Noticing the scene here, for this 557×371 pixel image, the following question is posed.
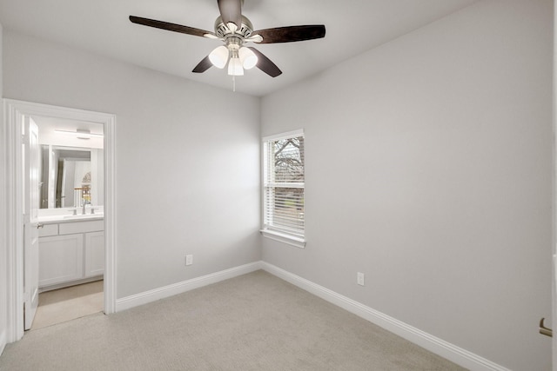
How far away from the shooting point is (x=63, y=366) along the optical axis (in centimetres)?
195

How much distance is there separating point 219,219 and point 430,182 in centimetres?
254

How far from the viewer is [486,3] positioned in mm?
1821

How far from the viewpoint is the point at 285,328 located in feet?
8.03

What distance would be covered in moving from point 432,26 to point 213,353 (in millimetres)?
3166

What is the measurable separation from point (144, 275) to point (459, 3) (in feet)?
12.5

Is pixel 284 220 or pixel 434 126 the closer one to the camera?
pixel 434 126

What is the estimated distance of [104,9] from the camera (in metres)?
1.93

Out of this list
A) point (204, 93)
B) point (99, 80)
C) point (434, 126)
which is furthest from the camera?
point (204, 93)

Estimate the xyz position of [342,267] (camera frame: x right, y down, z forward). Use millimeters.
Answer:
(699, 894, 2852)

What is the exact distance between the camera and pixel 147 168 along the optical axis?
2.95 m

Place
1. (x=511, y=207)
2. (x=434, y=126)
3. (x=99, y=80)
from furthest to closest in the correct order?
(x=99, y=80) > (x=434, y=126) > (x=511, y=207)

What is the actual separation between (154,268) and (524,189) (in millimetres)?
3427

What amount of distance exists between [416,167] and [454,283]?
95cm

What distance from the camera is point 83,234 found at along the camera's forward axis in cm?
355

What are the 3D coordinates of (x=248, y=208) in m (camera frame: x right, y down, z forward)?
(-0.45, 0.35, 3.88)

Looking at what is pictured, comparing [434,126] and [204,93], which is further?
[204,93]

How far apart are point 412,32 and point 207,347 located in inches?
125

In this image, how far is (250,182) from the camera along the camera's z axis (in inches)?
154

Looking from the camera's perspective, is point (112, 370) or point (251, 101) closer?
point (112, 370)

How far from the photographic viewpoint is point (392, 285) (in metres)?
2.40

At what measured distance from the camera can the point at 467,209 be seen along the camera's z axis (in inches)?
76.0

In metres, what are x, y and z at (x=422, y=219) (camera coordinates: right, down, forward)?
(1.21, 0.28, 2.19)
